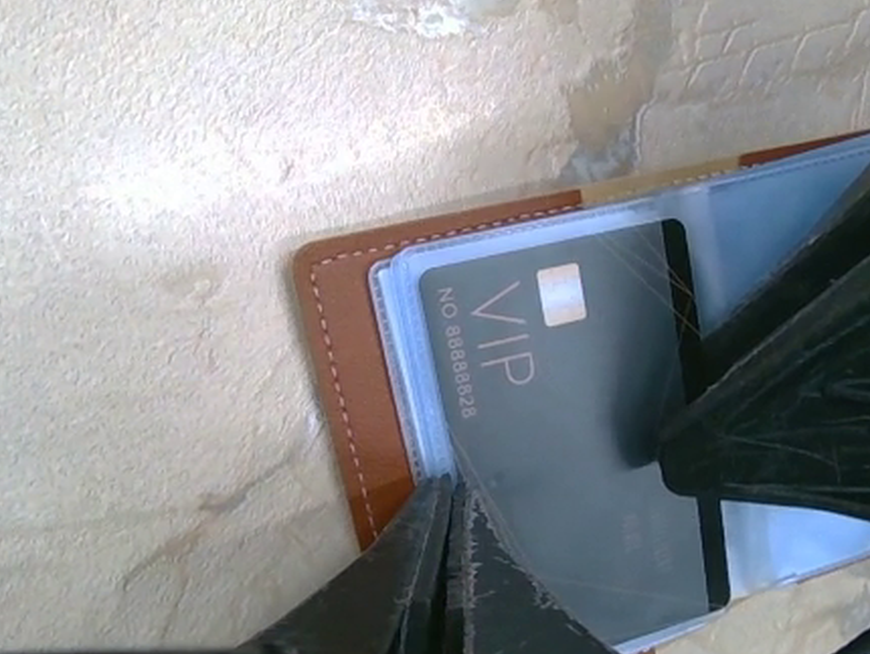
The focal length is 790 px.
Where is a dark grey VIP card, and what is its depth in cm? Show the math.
Location: (565, 343)
Edge pixels: (549, 245), (625, 641)
Span in the image = √((625 − 549)² + (641 − 245)²) = 403 px
Real span ≈ 8.4 cm
Distance = focal length × real span / span in the image = 790 × 8.4 / 403 = 16.5 cm
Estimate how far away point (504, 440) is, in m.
0.151
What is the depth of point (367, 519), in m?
0.149
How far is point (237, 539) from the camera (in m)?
0.141
